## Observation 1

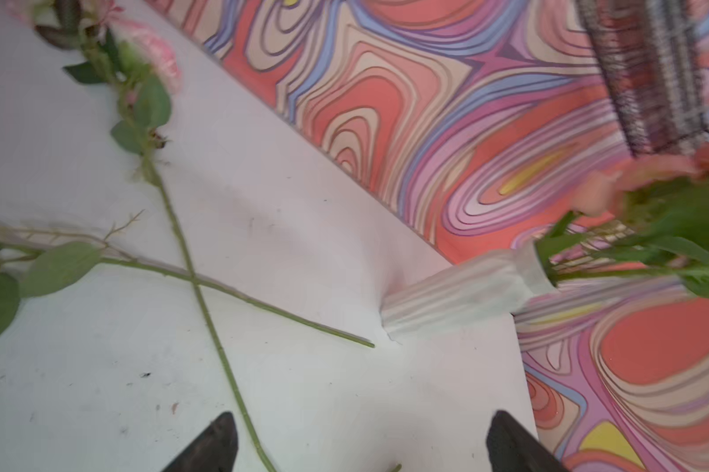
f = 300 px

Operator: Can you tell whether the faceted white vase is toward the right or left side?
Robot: right
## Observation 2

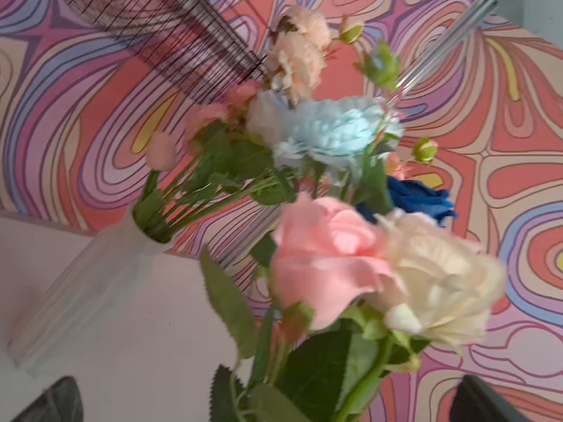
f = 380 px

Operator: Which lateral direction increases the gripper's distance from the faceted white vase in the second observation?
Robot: right
